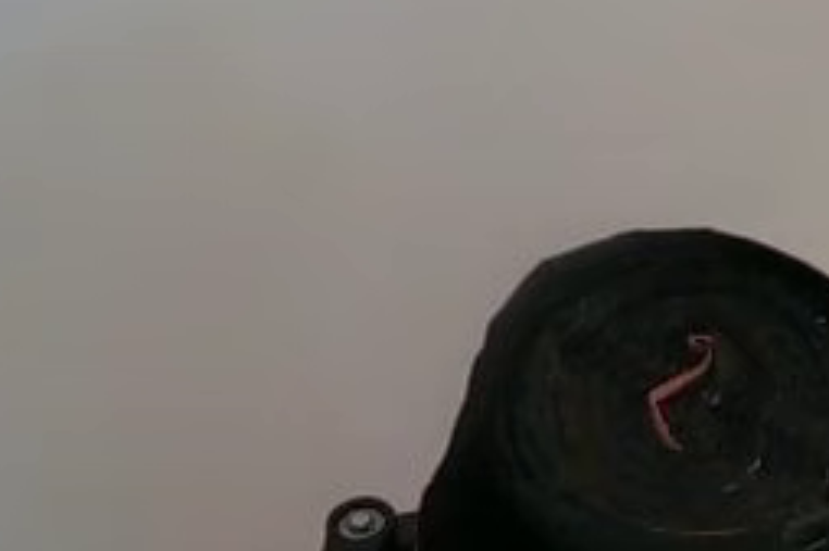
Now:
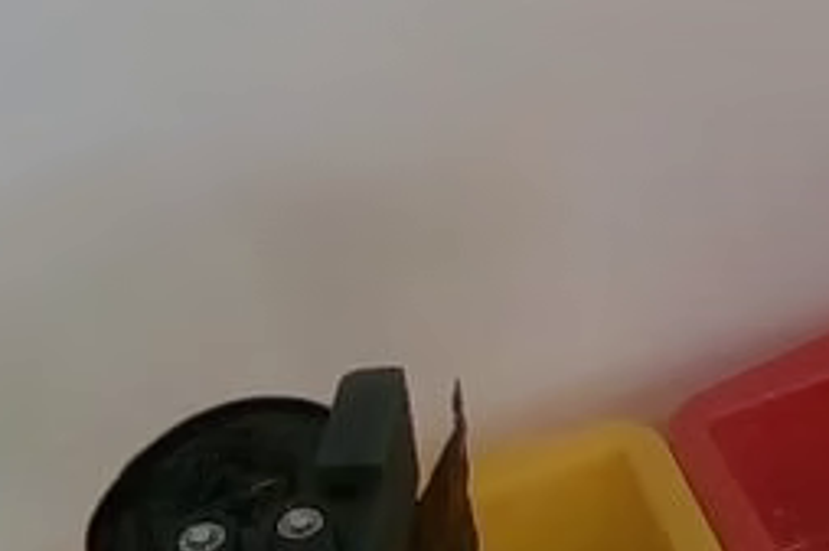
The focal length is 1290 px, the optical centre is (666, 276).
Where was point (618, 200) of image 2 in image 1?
out of view
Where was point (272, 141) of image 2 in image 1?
out of view
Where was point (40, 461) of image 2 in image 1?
out of view
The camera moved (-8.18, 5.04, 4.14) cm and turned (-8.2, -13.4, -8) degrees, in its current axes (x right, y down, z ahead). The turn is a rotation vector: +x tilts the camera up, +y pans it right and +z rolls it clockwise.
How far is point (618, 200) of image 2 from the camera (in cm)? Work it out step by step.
Same point in image 1: out of view, so can't triangulate
Depth ≈ 32.8 cm
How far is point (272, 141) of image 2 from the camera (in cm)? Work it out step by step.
Same point in image 1: out of view, so can't triangulate
Depth ≈ 27.8 cm
